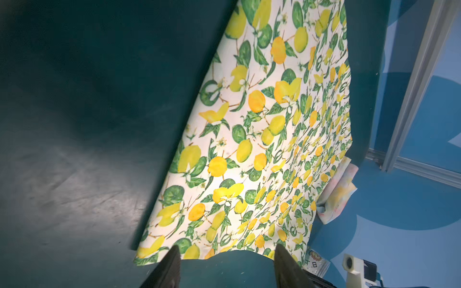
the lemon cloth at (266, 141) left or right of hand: right
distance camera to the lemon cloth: 21 centimetres
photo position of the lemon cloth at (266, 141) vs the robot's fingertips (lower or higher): higher
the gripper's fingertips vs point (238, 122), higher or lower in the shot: lower
